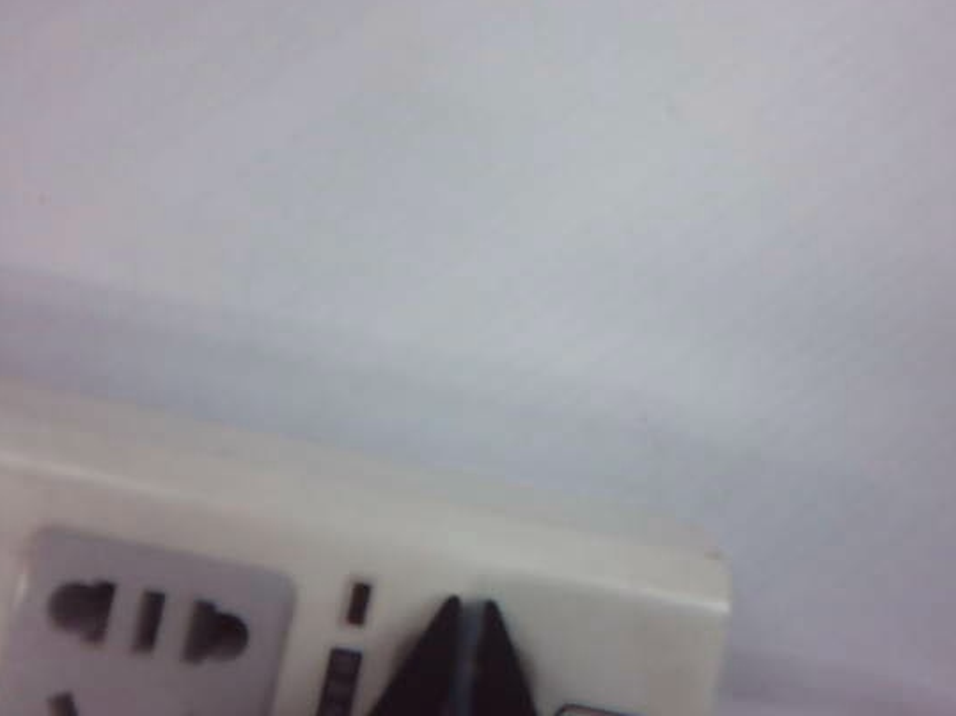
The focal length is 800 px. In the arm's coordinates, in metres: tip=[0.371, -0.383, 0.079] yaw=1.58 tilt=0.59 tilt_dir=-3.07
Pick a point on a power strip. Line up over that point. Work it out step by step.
Power strip: at (169, 566)
Spot straight below the gripper: (476, 599)
Gap right in the picture ≈ -0.037 m
Gap up in the picture ≈ 0.003 m
Picture right, in the arm's axes = (cos(yaw), sin(yaw)) = (cos(1.58), sin(1.58)) = (-0.009, 1.000)
Picture up, in the arm's axes = (-sin(yaw), cos(yaw)) = (-1.000, -0.009)
Move = gap right × picture right + gap up × picture up = -0.037 × (-0.009, 1.000) + 0.003 × (-1.000, -0.009) = (-0.003, -0.037) m
Goal = tip + move = (0.371, -0.383) + (-0.003, -0.037) = (0.368, -0.420) m
Length of the move = √((-0.003)² + (-0.037)²) = 0.037 m
Lined up already (within 0.02 m)? 0.037 ≥ 0.02, so no
